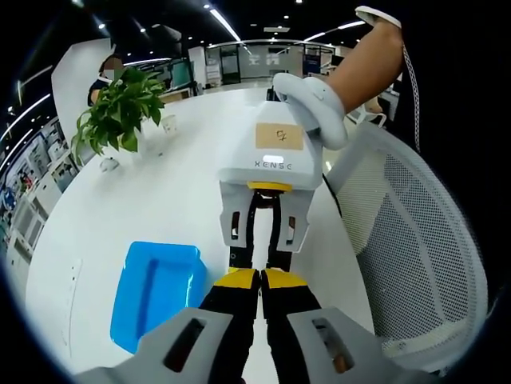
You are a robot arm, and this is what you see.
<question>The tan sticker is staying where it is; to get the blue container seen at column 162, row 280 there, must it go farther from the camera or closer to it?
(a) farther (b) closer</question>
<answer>(b) closer</answer>
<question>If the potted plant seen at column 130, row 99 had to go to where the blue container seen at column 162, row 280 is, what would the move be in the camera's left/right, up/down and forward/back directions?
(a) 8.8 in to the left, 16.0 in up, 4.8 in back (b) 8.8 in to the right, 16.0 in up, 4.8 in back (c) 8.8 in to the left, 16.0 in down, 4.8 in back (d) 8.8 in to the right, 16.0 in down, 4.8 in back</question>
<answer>(d) 8.8 in to the right, 16.0 in down, 4.8 in back</answer>
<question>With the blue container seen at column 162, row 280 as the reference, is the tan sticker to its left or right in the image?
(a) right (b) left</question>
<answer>(a) right</answer>
